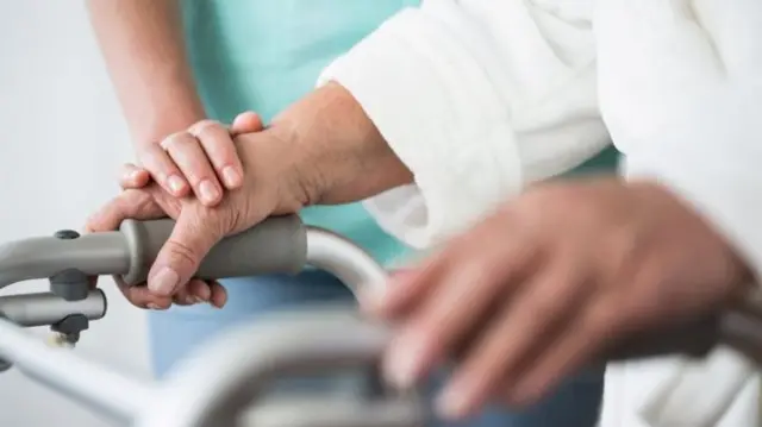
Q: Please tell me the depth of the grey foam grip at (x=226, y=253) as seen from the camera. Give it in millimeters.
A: 963 millimeters
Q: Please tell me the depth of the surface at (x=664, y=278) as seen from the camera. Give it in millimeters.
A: 603 millimeters
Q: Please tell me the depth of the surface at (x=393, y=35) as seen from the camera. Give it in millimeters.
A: 1105 millimeters
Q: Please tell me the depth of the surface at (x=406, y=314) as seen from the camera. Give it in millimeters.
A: 597 millimeters
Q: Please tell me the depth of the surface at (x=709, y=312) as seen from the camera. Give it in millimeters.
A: 614 millimeters
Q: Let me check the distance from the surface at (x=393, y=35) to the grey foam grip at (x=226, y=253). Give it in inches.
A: 10 inches
